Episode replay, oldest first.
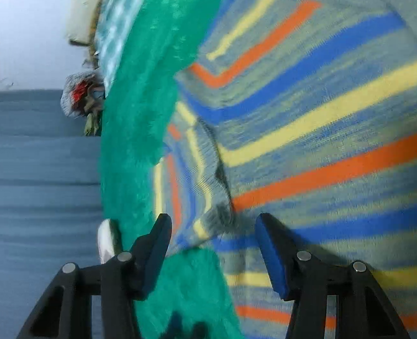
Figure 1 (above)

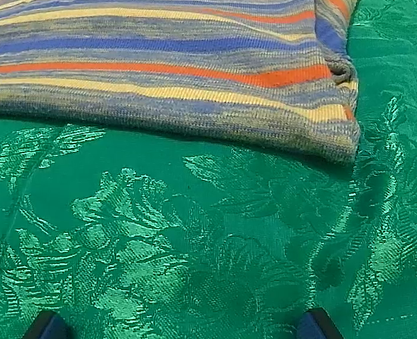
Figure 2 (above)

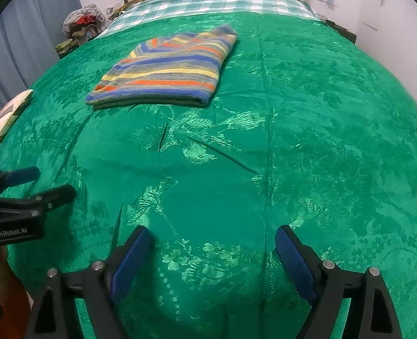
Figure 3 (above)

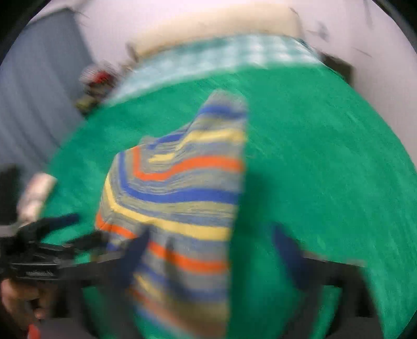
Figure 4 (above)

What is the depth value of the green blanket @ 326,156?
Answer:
It's about 0.8 feet away.
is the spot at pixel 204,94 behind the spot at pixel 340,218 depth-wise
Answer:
Yes
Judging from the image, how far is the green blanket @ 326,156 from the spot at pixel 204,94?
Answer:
Around 1.4 feet, point to point.
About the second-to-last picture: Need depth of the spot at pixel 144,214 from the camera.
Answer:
That's 0.4 feet.
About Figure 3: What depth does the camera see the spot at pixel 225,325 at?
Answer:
Its depth is about 0.3 feet.
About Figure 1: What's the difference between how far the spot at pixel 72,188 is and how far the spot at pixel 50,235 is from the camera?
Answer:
by 0.9 feet
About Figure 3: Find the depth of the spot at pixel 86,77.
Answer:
I'd estimate 1.0 feet.
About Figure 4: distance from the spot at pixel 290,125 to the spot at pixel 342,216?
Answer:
Somewhere around 0.7 feet.
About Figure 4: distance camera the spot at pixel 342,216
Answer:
0.5 feet.
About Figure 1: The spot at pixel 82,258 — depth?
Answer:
Approximately 4.2 feet.
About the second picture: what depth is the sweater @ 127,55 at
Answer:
0.6 feet or so.
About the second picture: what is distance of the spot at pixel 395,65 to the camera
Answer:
Somewhere near 0.6 feet.
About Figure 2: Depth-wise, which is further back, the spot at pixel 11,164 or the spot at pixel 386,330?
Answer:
Probably the spot at pixel 11,164.
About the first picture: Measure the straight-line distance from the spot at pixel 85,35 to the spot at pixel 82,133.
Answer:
3.2 feet or so.
